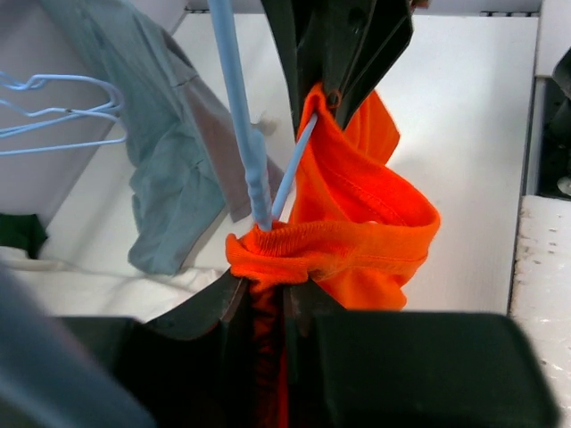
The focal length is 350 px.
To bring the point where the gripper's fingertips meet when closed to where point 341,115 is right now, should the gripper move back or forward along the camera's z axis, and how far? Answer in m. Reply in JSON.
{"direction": "forward", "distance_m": 0.034}

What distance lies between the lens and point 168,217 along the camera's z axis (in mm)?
514

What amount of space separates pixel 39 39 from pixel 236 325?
686 millimetres

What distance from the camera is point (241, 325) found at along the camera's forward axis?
0.095 m

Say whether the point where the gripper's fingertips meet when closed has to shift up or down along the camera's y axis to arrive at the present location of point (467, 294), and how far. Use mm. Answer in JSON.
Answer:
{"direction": "down", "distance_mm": 71}

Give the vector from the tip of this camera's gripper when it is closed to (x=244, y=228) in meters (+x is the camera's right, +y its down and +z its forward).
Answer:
(-0.049, -0.003, 0.362)

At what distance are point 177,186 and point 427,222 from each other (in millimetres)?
419

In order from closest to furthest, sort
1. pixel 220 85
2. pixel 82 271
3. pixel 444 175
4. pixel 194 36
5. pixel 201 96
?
pixel 201 96 < pixel 444 175 < pixel 82 271 < pixel 220 85 < pixel 194 36

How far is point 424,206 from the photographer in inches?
7.60

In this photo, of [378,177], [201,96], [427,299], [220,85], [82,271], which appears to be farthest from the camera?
[220,85]

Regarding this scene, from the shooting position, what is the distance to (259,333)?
0.105 meters

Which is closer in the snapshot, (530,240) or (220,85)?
(530,240)

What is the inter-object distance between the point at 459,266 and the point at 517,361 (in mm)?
433

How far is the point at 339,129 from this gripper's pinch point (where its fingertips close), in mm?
78

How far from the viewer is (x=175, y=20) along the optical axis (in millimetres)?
812

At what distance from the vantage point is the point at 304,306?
8.7 centimetres

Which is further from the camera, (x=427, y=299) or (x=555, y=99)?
(x=555, y=99)

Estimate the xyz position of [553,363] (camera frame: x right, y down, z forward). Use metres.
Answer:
(0.278, 0.148, 0.353)

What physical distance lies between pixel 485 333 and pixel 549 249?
470 mm

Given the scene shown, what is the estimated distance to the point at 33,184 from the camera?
59.9 centimetres

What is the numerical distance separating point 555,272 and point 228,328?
450mm

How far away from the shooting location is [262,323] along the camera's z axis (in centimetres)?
10.5

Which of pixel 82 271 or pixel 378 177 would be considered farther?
pixel 82 271

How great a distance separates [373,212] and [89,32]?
0.450 m

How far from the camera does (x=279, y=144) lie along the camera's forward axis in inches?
22.24

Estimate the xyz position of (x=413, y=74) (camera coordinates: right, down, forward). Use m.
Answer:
(0.215, -0.237, 0.566)

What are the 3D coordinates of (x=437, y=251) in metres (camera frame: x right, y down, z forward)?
(0.193, 0.040, 0.431)
